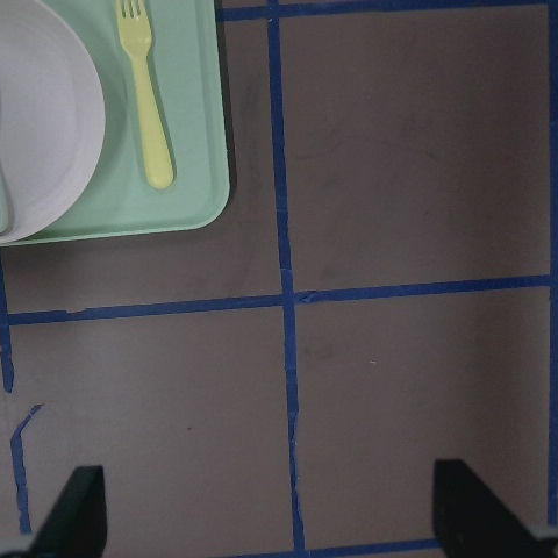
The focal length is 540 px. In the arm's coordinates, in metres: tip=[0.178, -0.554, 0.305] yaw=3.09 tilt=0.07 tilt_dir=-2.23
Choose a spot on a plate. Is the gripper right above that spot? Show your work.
Plate: at (49, 105)
Spot straight below the gripper: (228, 331)
Error right in the picture: about -0.141 m
Error up in the picture: about 0.192 m
Picture right, in the arm's axes = (cos(yaw), sin(yaw)) = (cos(3.09), sin(3.09)) = (-0.999, 0.052)
Picture up, in the arm's axes = (-sin(yaw), cos(yaw)) = (-0.052, -0.999)
Move = error right * picture right + error up * picture up = -0.141 * (-0.999, 0.052) + 0.192 * (-0.052, -0.999) = (0.131, -0.199) m
New position = tip + move = (0.178, -0.554) + (0.131, -0.199) = (0.309, -0.753) m
Distance to move = sqrt(0.131^2 + (-0.199)^2) = 0.238 m
Lined up (within 0.02 m)? 0.238 >= 0.02, so no
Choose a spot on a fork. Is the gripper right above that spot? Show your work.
Fork: at (147, 105)
Spot straight below the gripper: (228, 331)
Error right in the picture: about -0.063 m
Error up in the picture: about 0.190 m
Picture right, in the arm's axes = (cos(yaw), sin(yaw)) = (cos(3.09), sin(3.09)) = (-0.999, 0.052)
Picture up, in the arm's axes = (-sin(yaw), cos(yaw)) = (-0.052, -0.999)
Move = error right * picture right + error up * picture up = -0.063 * (-0.999, 0.052) + 0.190 * (-0.052, -0.999) = (0.053, -0.193) m
New position = tip + move = (0.178, -0.554) + (0.053, -0.193) = (0.231, -0.747) m
Distance to move = sqrt(0.053^2 + (-0.193)^2) = 0.200 m
Lined up (within 0.02 m)? 0.200 >= 0.02, so no
